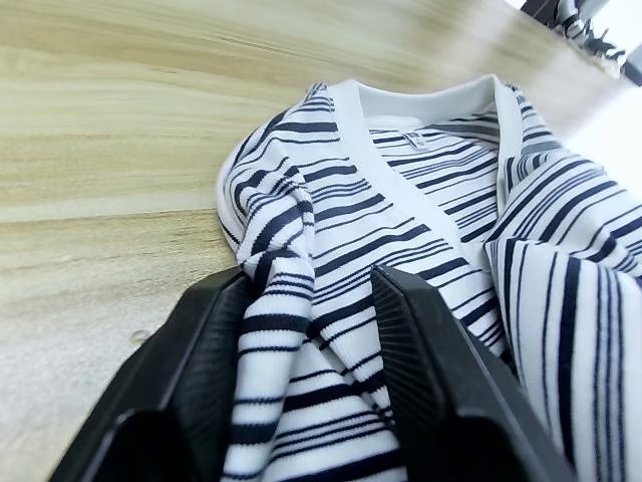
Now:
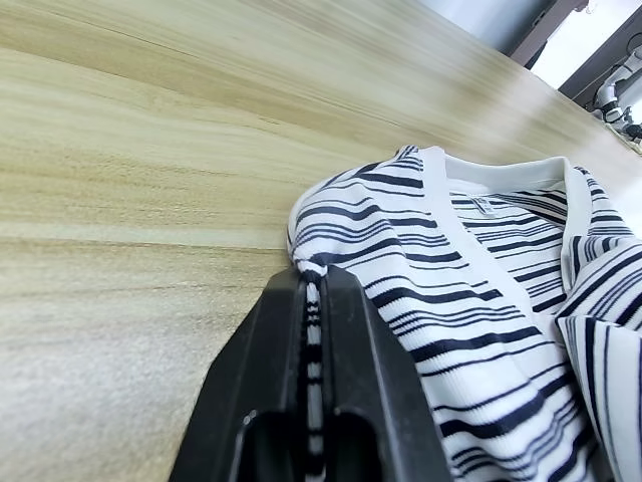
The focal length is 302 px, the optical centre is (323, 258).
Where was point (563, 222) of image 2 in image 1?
[499, 145]
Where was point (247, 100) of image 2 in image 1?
[134, 50]
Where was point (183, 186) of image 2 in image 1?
[51, 154]
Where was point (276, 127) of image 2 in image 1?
[172, 76]
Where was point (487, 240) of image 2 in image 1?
[417, 176]
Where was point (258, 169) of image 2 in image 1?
[148, 125]
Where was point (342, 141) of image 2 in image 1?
[257, 85]
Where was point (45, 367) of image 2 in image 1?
out of view
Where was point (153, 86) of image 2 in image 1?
[18, 50]
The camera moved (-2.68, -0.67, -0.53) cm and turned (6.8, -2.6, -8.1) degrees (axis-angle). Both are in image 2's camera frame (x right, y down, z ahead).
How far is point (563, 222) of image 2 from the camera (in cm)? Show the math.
In image 1: (499, 145)
Lens distortion: small
With the camera's turn undone = (499, 145) rotated by (-6.8, 2.6, 8.1) degrees = (524, 208)
Disparity in x = 524 - 563 = -39 px
Pixels from centre = 524 - 323 = 201 px
Depth = (focal length * move right - pixels from centre * move ahead) / disparity = (302 * (-2.68) - 201 * (-0.53)) / (-39) = (-809.36 - (-106.53)) / (-39) = -702.83 / (-39) = 18.0 cm
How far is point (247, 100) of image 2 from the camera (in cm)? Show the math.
In image 1: (134, 50)
Lens distortion: small
With the camera's turn undone = (134, 50) rotated by (-6.8, 2.6, 8.1) degrees = (191, 82)
Disparity in x = 191 - 247 = -56 px
Pixels from centre = 191 - 323 = -132 px
Depth = (focal length * move right - pixels from centre * move ahead) / disparity = (302 * (-2.68) - (-132) * (-0.53)) / (-56) = (-809.36 - 69.96) / (-56) = -879.32 / (-56) = 15.7 cm
